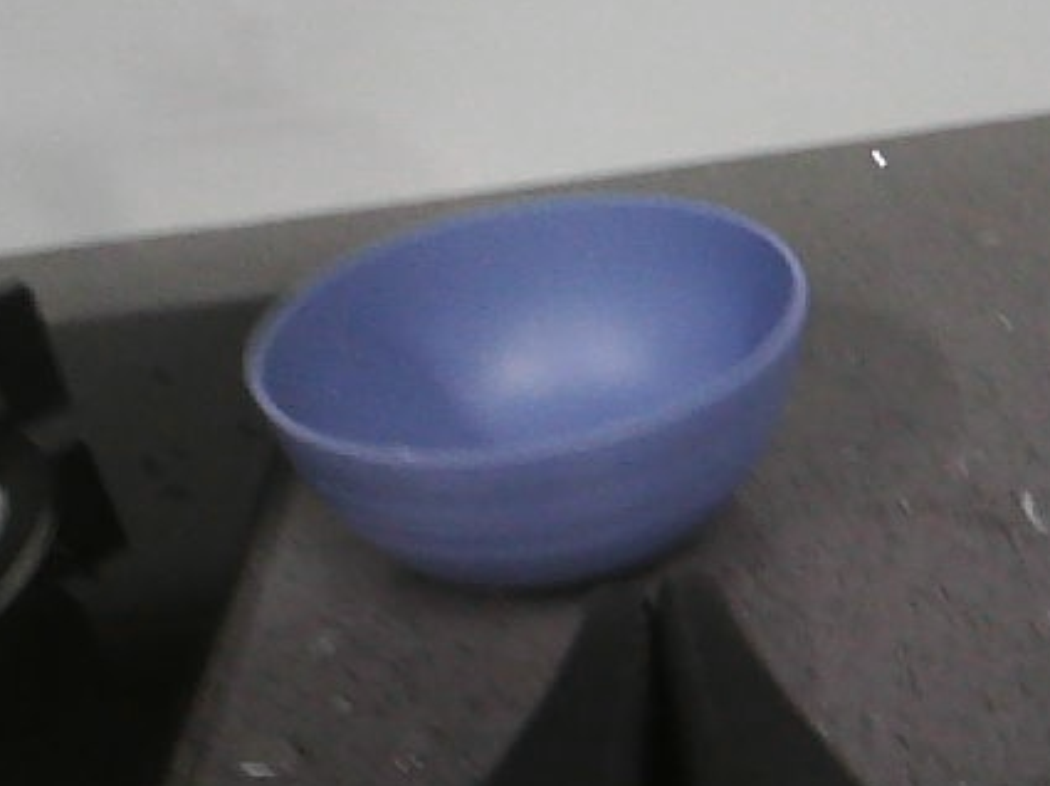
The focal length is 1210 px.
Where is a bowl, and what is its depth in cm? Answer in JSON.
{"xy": [522, 391], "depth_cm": 40.3}
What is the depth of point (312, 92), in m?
0.57
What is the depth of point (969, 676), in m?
0.29
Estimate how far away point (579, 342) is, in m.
0.41
